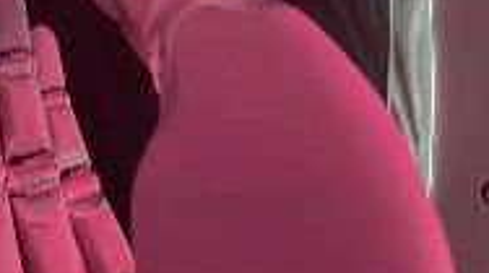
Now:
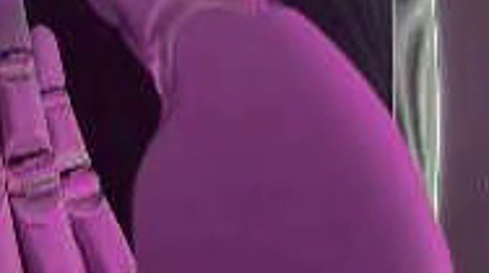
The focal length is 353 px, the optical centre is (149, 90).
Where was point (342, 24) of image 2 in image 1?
[340, 26]
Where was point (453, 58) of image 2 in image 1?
[450, 65]
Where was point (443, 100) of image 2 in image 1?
[439, 106]
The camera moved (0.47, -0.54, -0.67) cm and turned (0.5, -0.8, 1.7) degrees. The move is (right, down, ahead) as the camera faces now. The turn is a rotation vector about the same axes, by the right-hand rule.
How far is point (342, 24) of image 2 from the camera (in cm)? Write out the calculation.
Match in image 1: (340, 26)
Lens distortion: too large to triangulate
Depth: about 124.2 cm
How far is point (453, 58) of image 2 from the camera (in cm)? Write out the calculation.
Match in image 1: (450, 65)
Lens distortion: too large to triangulate
Depth: about 137.4 cm
